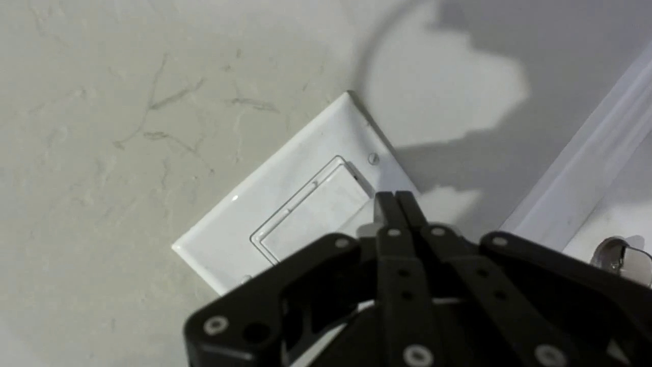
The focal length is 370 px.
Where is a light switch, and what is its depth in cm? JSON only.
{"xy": [265, 193], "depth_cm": 20.4}
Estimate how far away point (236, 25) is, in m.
0.188
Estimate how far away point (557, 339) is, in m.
0.073
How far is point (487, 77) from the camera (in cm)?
26.0
